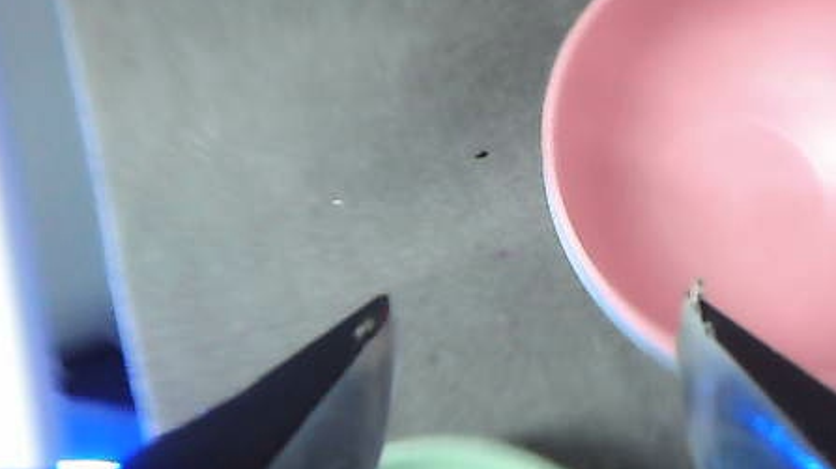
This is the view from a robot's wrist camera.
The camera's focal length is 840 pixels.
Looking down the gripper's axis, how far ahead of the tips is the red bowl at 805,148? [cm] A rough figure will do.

Approx. 20 centimetres.

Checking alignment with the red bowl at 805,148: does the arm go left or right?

Right.

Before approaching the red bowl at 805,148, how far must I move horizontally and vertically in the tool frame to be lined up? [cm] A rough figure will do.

Right by 11 centimetres and down by 5 centimetres.

